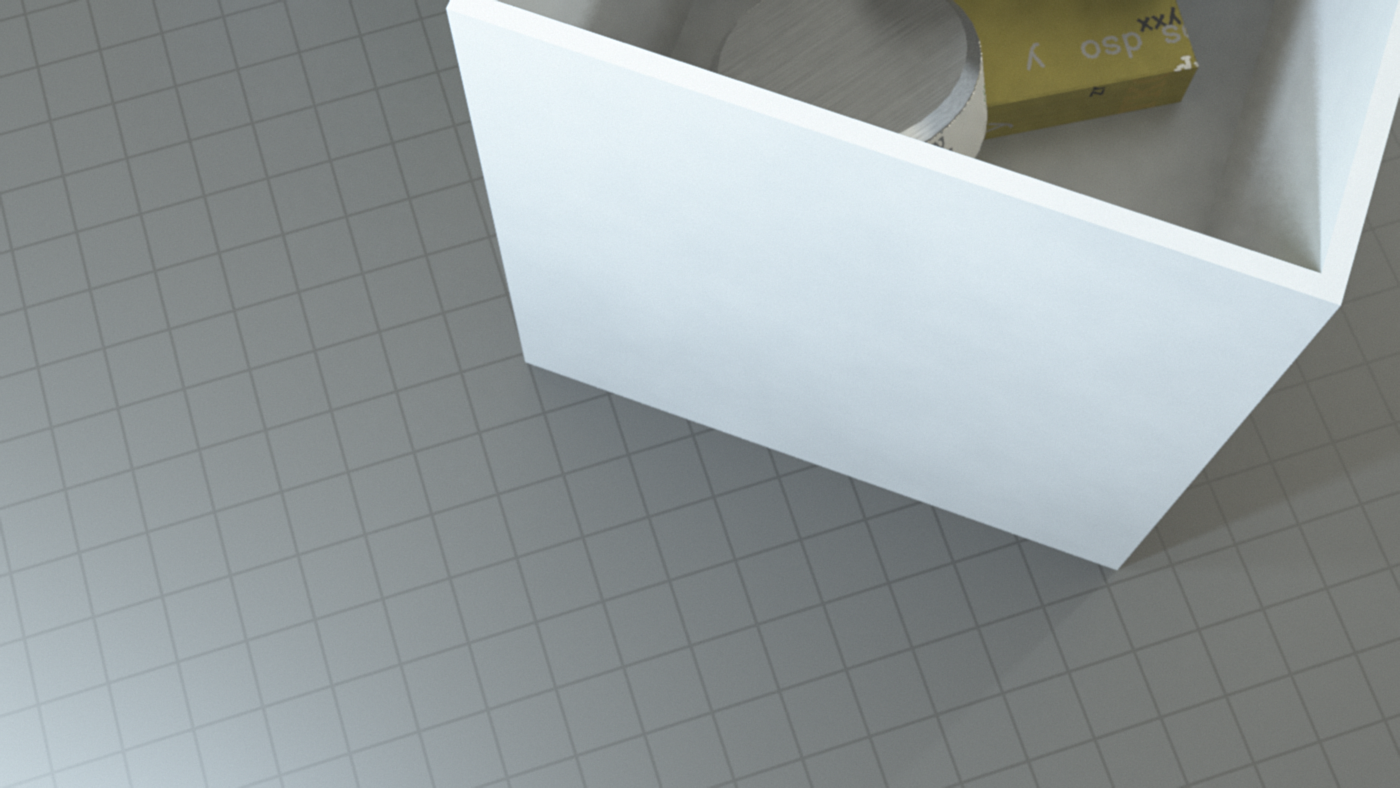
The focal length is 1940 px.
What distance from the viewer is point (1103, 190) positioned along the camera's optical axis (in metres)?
0.65

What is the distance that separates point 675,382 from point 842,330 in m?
0.10

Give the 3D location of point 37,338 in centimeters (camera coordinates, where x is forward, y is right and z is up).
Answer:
(63.1, -21.6, 1.8)

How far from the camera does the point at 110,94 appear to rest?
26.02 inches

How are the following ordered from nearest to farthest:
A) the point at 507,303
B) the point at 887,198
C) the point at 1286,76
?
the point at 887,198, the point at 1286,76, the point at 507,303

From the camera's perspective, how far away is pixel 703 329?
1.787 feet

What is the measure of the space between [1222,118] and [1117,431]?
0.646 feet

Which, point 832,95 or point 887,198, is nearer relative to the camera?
point 887,198

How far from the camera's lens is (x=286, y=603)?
602 millimetres

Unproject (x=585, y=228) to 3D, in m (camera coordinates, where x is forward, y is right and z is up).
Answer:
(0.508, -0.030, 0.043)

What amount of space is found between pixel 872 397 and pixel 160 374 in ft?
0.78

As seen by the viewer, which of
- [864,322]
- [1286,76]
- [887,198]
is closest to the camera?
[887,198]

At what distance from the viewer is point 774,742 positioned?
1.931 feet

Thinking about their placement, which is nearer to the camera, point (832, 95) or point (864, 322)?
point (864, 322)

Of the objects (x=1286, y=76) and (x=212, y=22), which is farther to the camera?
(x=212, y=22)

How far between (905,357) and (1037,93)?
0.524 ft

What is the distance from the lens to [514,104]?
45.4 cm

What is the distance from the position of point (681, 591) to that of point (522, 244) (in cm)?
13.2

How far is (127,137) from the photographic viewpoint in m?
0.66

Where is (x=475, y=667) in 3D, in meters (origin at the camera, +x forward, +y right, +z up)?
(0.596, -0.069, -0.084)

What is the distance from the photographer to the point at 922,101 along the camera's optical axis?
1.894ft

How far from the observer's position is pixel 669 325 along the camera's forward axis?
55.1 cm

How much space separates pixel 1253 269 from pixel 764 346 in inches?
6.63
